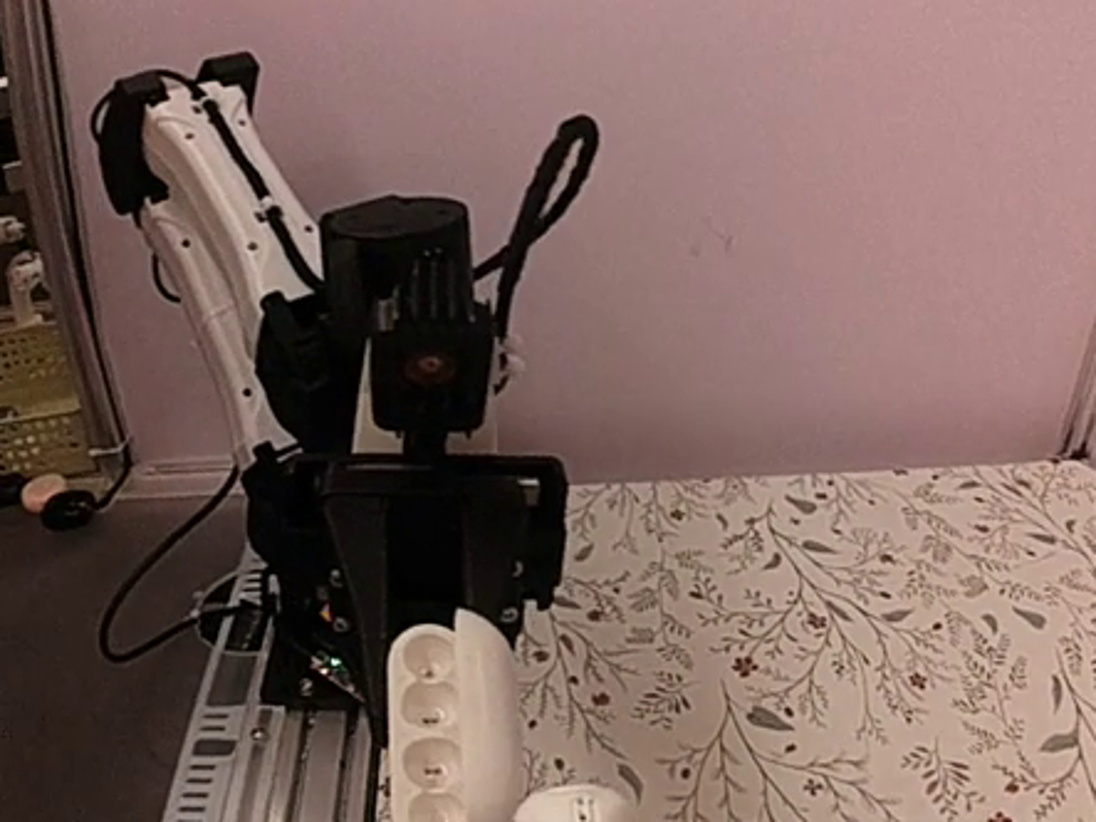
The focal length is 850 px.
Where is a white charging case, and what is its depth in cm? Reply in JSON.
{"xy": [458, 776], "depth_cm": 20.7}
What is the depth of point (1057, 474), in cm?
77.6
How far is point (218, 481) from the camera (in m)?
0.747
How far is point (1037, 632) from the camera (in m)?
0.586
